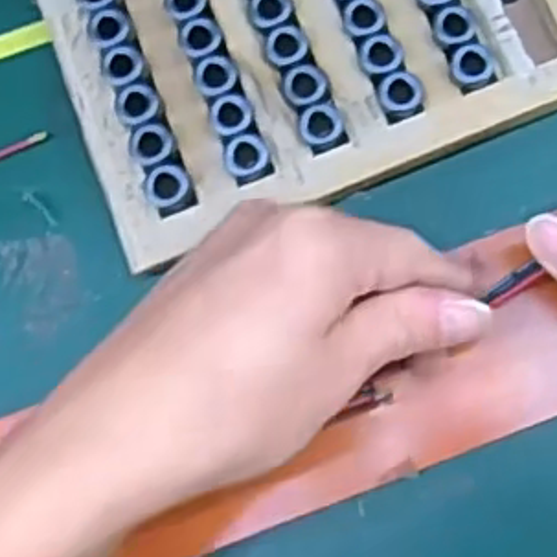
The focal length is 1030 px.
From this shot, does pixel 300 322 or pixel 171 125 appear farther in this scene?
pixel 171 125

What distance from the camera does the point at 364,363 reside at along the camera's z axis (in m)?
0.333

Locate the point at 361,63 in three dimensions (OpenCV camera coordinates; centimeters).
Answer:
(3.2, -8.4, 39.8)

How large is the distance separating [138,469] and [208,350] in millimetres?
36

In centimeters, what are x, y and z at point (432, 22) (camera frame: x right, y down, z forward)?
(6.0, -10.0, 39.5)

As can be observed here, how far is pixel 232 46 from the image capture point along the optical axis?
1.331 feet

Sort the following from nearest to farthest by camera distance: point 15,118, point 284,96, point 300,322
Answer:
point 300,322 → point 284,96 → point 15,118

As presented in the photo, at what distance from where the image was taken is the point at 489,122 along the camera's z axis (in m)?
0.395

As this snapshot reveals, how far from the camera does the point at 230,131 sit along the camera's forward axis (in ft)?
1.308

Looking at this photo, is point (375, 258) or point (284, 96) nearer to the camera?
point (375, 258)

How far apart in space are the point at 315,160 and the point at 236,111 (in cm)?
3.6

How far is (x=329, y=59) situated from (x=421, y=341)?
0.410ft

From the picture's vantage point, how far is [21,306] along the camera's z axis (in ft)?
1.434

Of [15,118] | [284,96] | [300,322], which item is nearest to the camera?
[300,322]

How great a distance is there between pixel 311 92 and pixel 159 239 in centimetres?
8.1

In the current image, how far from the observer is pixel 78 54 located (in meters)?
0.420

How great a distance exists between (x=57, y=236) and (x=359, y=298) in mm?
155

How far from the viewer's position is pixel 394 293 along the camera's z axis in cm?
34.4

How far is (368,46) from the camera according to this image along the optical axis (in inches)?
15.52

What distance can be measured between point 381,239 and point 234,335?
0.063m

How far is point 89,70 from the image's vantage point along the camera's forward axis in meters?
0.418

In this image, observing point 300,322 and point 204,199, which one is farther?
point 204,199

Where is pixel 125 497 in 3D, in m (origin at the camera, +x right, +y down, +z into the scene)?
(-0.040, 0.058, 0.299)
